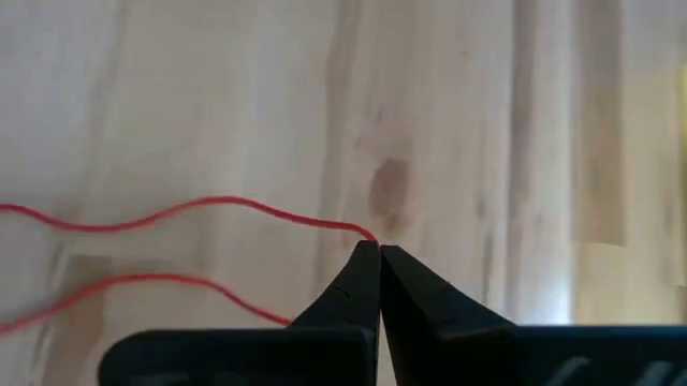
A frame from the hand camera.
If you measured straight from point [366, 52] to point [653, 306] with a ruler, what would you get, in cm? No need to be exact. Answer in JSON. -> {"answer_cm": 21}
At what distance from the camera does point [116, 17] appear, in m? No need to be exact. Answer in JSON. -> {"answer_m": 0.12}
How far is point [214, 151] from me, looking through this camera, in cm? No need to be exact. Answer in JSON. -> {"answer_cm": 13}
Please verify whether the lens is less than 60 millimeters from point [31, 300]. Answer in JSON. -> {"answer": false}
